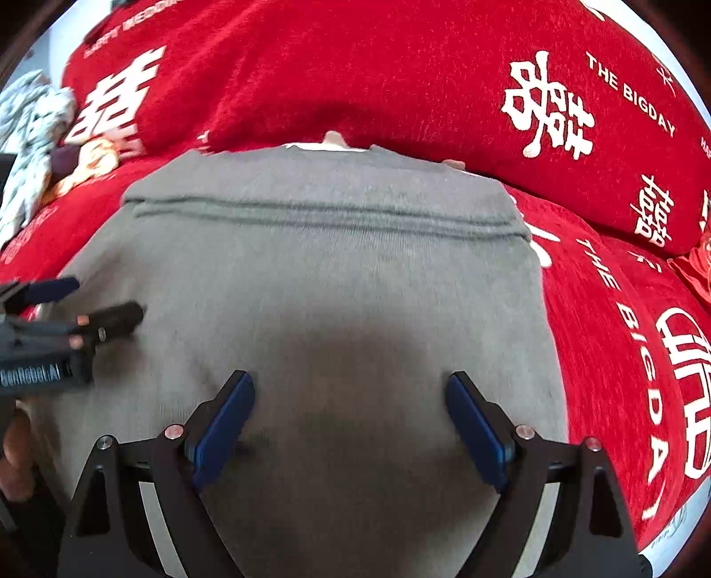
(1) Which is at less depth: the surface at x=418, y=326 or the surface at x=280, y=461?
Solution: the surface at x=280, y=461
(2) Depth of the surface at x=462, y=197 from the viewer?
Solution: 8.2in
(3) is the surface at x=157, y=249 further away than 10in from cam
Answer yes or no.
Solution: no
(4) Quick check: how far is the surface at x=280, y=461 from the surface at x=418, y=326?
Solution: 3.5in
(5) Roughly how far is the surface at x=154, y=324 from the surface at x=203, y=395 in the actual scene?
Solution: 2.3in
